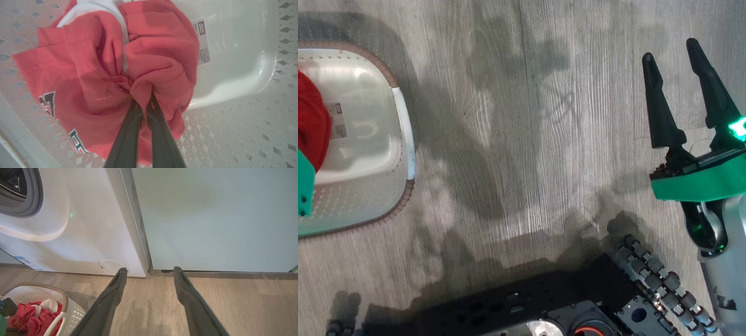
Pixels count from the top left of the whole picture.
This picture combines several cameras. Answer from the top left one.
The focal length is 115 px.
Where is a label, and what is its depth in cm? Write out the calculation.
Position in the image: (203, 44)
Endpoints: (198, 18), (205, 63)
Span in the image = √((205 - 198)² + (63 - 18)²) = 46 px
Actual span ≈ 6.1 cm
Distance = focal length × actual span / span in the image = 115 × 6.1 / 46 = 15.2 cm
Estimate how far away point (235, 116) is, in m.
0.16
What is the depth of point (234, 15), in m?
0.14
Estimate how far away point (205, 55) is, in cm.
15.9
